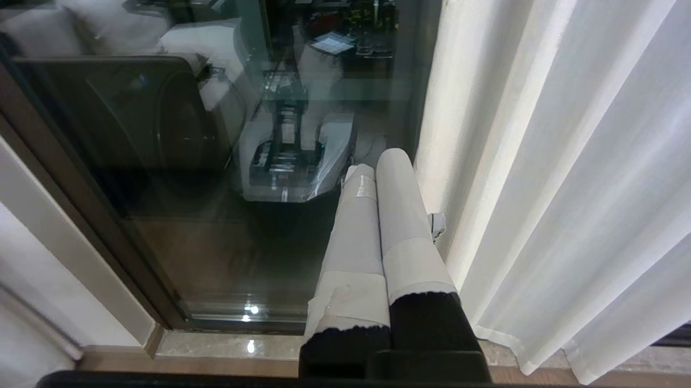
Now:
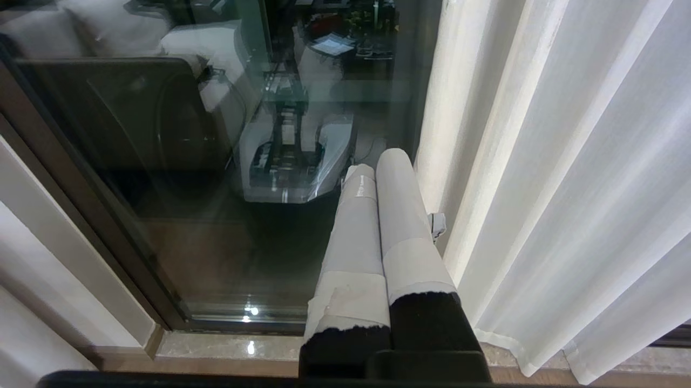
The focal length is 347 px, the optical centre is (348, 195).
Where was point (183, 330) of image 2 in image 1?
[183, 329]
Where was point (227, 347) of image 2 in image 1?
[227, 346]
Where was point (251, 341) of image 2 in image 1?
[251, 341]
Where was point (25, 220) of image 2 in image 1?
[24, 219]
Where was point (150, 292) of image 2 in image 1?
[150, 292]
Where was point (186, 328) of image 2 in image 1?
[186, 327]
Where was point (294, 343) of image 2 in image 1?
[294, 342]
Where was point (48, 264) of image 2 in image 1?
[47, 263]
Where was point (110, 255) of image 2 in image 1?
[109, 254]
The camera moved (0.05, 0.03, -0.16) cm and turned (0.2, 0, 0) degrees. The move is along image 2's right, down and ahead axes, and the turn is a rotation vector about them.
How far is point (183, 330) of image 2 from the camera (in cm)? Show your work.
In image 1: (183, 329)
Lens distortion: small
With the camera's turn undone = (183, 329) rotated by (-0.2, 0, 0) degrees = (183, 330)
Shift in x = 183 - 183 = 0 px, too small to triangulate
Depth ≈ 117.3 cm
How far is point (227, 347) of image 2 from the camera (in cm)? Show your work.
In image 1: (227, 346)
Lens distortion: small
With the camera's turn undone = (227, 346) rotated by (-0.2, 0, 0) degrees = (227, 347)
Shift in x = 227 - 227 = 0 px, too small to triangulate
Depth ≈ 112.2 cm
